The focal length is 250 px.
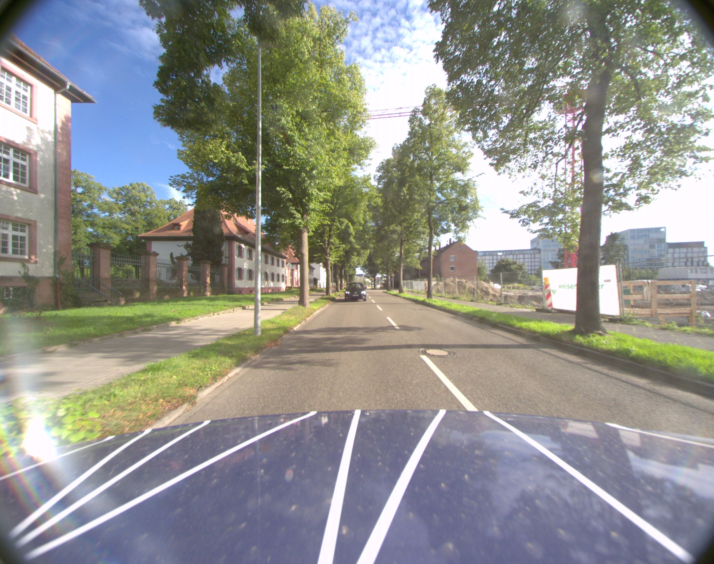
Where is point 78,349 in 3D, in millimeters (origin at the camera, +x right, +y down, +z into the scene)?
(-6370, 1472, 5709)

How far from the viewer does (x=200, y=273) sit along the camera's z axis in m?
26.3

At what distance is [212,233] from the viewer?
26952 mm

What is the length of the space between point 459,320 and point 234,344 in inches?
354

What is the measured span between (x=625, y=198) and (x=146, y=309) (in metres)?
19.1

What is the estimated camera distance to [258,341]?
7.04m

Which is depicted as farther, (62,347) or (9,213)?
(9,213)

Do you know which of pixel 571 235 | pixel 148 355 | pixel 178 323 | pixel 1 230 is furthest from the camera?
pixel 1 230

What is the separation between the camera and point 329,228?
2684cm

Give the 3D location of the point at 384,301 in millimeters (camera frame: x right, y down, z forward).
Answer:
(2249, 1471, 21466)

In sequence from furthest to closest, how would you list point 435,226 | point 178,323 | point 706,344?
point 435,226 > point 178,323 > point 706,344

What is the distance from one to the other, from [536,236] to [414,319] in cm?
560

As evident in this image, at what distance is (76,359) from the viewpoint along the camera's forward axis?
518 centimetres

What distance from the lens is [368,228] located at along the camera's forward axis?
116 feet

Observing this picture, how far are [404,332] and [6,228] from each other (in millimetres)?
17625

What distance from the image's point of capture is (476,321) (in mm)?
10339

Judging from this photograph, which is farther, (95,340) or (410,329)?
(410,329)

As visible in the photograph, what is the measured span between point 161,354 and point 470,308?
13560 millimetres

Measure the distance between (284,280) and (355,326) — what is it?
45393 mm

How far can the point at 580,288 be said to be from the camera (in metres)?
6.05

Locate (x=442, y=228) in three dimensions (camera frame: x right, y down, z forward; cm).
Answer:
(720, -476, 2142)

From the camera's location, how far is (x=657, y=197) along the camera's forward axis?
6.66m

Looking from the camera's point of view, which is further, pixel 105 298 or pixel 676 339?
pixel 105 298
